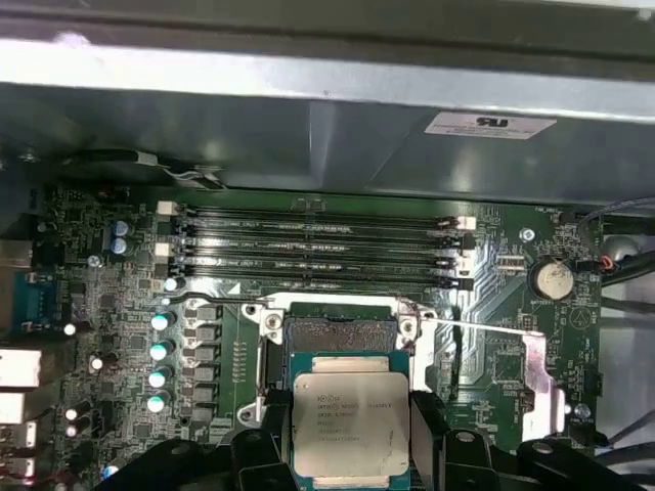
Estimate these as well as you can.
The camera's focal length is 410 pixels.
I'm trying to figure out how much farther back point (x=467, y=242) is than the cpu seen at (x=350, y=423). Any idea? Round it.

approx. 0.05 m

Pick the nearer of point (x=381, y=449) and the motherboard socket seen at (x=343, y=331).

point (x=381, y=449)

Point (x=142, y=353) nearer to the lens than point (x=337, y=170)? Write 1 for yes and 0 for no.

0

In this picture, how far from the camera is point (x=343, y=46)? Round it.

approx. 0.07 m

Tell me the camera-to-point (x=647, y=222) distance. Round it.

approx. 0.24 m

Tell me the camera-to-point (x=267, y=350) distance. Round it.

approx. 0.21 m

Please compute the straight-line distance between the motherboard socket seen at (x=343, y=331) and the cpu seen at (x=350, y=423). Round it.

approx. 0.07 m

